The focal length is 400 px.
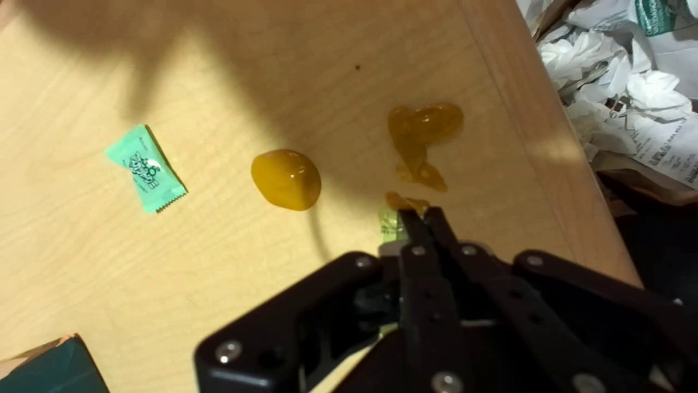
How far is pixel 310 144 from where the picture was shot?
0.247 meters

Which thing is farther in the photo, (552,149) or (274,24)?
(274,24)

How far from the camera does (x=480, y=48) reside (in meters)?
0.201

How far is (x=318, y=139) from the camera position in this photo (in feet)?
0.800

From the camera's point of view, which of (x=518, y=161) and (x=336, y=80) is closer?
(x=518, y=161)

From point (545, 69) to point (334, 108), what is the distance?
0.114m

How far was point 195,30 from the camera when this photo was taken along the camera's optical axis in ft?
0.843

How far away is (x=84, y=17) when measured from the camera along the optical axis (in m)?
0.285

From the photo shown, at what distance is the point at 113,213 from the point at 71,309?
11.7 centimetres

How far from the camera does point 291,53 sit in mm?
238

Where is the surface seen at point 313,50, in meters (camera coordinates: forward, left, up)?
(0.233, 0.022, 0.085)

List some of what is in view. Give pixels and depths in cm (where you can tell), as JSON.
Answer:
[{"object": "orange-yellow blob", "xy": [287, 179], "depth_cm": 24.9}, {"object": "green candy packet", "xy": [146, 167], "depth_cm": 28.2}, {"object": "paper", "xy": [391, 225]}]

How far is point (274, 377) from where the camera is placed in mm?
87

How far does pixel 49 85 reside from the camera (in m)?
0.311

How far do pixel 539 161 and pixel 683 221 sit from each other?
0.439 metres

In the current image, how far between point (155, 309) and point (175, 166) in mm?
124

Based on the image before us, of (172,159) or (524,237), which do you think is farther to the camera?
(172,159)

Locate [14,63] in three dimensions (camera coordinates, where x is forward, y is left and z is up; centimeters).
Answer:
(31.9, 26.9, 10.7)
